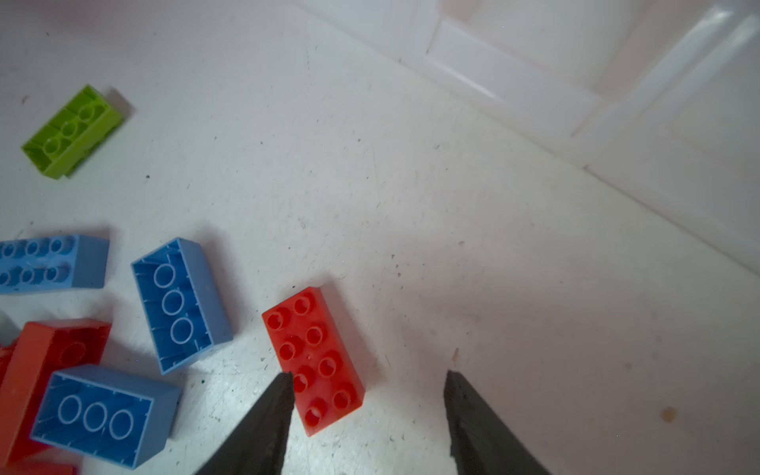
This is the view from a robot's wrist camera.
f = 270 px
Q: Need to know: does aligning with the blue brick at [181, 304] require a leftward move of the jaws? Reply YES or NO.
A: YES
Q: How long is a straight line from the fingertips to the red brick at [314, 358]?
A: Roughly 0.058 metres.
Q: After a 0.09 metres push forward along its pointing axis, is the end effector still shy of the blue brick at [181, 304]? Reply YES or NO.
A: NO
